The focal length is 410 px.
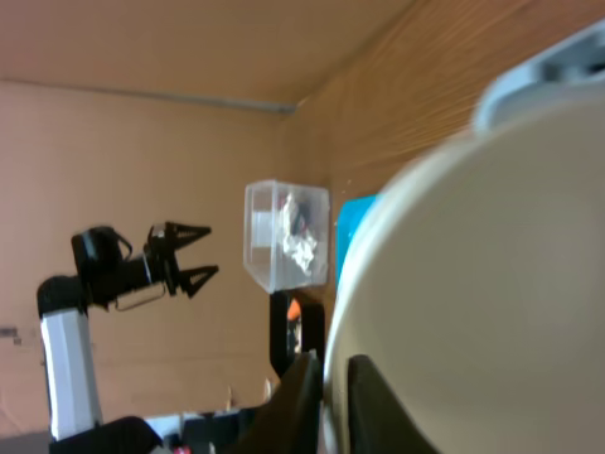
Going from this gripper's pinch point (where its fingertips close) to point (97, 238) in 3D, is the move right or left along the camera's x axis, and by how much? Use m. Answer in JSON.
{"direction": "left", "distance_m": 0.348}

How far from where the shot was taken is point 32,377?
3.182ft

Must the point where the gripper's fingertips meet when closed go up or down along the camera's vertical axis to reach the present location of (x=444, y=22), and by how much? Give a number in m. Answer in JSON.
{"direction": "up", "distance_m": 0.230}

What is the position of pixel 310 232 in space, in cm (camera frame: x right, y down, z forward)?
(1.6, 1.0, 71.5)

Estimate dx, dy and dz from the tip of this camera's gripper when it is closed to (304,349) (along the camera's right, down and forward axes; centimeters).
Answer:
(-0.2, 18.5, 63.9)

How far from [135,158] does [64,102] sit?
18.6 cm

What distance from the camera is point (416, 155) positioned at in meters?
0.424

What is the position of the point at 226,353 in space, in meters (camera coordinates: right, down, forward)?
(-0.197, 0.332, 1.089)

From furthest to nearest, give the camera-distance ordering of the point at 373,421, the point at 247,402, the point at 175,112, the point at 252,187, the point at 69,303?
the point at 247,402
the point at 175,112
the point at 252,187
the point at 69,303
the point at 373,421

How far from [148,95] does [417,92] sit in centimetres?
75.1

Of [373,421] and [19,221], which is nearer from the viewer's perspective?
[373,421]

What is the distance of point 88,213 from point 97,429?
1.755ft

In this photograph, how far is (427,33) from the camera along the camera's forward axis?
40.4cm

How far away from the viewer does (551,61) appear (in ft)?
0.490

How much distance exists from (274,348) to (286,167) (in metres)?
0.419

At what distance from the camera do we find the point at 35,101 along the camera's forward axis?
3.078 ft

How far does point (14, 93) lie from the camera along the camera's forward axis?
3.039 feet

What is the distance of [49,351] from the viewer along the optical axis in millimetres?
622

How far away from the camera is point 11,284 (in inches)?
37.27

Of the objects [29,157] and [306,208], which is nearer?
[306,208]

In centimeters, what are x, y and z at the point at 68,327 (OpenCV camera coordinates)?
(-34.8, 15.0, 63.5)

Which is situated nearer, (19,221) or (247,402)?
(19,221)

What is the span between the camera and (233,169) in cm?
106.3

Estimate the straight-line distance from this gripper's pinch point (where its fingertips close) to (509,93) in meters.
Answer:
0.143

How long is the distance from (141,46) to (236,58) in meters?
0.145

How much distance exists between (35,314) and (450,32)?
3.352 feet

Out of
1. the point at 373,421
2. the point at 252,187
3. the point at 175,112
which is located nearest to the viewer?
the point at 373,421
